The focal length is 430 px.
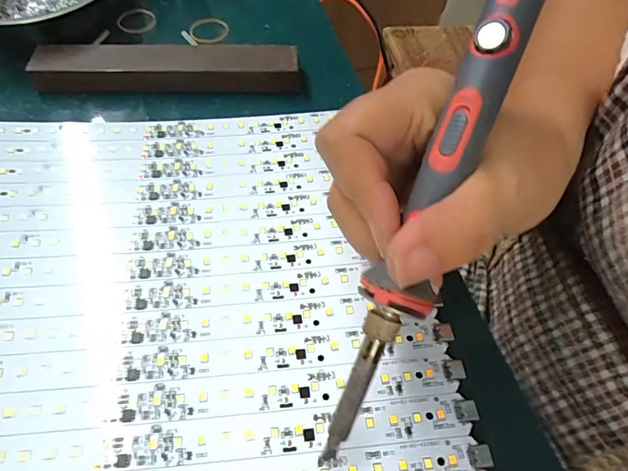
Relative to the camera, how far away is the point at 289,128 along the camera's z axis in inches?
11.22

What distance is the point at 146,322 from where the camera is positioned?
0.20 meters

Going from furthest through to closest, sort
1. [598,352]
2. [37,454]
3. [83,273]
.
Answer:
1. [598,352]
2. [83,273]
3. [37,454]

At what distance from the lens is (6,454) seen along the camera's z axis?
16.8 centimetres

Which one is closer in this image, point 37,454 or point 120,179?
point 37,454

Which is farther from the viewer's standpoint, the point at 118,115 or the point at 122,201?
the point at 118,115

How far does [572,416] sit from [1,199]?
1.147 feet

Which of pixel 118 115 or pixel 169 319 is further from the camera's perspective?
pixel 118 115

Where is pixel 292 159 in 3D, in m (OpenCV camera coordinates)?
(-0.014, -0.047, 0.268)

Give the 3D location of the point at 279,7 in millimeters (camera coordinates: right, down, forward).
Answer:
(-31, -201, 379)

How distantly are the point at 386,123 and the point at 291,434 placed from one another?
0.13 meters

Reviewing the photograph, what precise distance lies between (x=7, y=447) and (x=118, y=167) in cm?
15.4

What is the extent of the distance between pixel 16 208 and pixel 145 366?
4.88 inches

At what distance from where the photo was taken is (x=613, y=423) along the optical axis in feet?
0.78

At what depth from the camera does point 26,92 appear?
30.4cm

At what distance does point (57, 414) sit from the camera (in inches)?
7.00

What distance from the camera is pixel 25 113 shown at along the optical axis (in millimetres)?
297

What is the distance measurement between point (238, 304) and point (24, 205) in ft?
0.45

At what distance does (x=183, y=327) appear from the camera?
204 mm

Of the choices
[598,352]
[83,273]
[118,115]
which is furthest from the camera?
[118,115]

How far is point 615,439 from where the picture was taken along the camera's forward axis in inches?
9.37

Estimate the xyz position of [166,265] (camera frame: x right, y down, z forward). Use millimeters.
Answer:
(-77, 16, 221)

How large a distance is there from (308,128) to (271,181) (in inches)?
2.05
